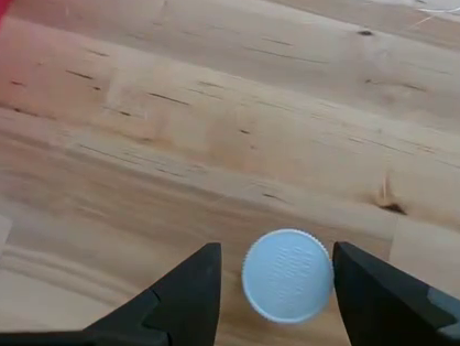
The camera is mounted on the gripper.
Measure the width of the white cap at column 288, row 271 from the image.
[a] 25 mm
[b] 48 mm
[a]

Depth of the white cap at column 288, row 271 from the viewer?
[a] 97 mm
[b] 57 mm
[a]

